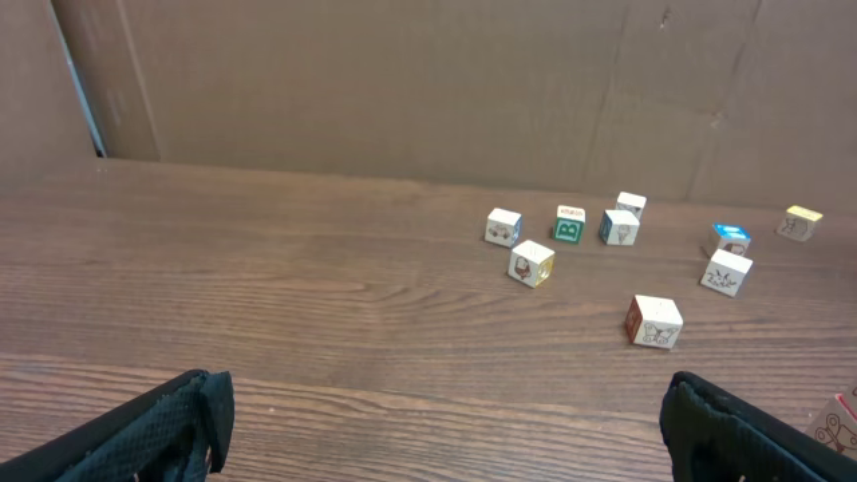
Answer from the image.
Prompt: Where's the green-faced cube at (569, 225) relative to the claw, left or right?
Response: right

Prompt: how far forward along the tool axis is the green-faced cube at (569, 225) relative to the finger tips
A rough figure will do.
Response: 0.36 m

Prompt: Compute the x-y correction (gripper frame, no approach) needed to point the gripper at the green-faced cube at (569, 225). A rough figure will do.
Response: right: 0.15 m and down: 0.12 m

